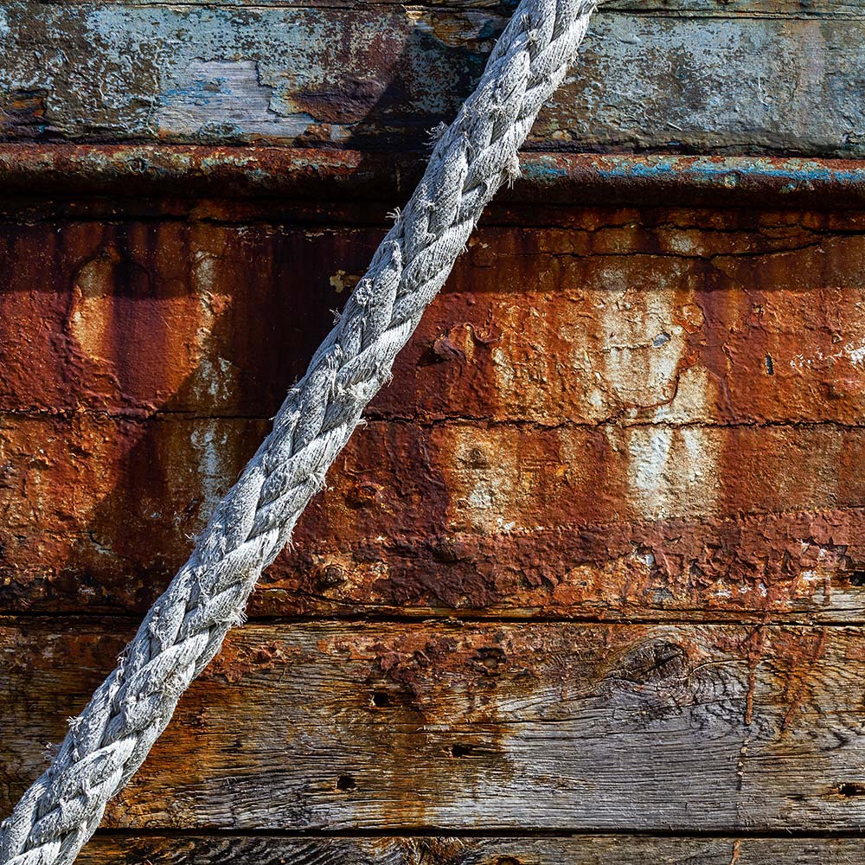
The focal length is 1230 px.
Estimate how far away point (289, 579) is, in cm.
84.1
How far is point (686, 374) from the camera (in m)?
0.844
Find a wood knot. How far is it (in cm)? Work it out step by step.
Location: (653, 663)
Edges: (615, 671), (687, 656)
Size in pixels = sqrt((687 - 615)^2 + (671 - 656)^2) = 74 px
Physical size: about 5.0 cm
Distance = focal length * physical size / size in pixels = 1230 * 5.0 / 74 = 83.1 cm
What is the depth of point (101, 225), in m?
0.836
